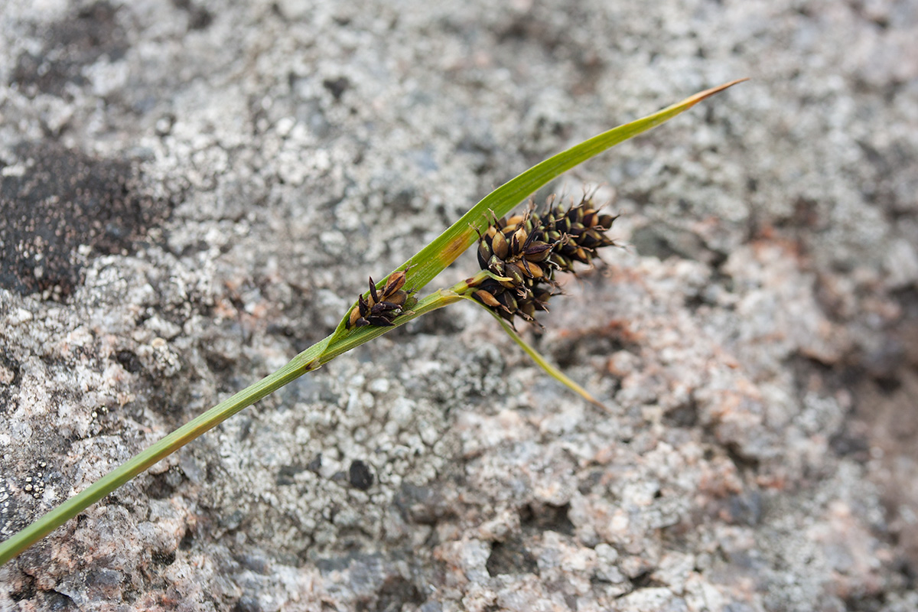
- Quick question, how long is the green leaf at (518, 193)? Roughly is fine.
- Best guess, 5 centimetres.
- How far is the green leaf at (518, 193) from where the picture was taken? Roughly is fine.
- 8 centimetres from the camera.
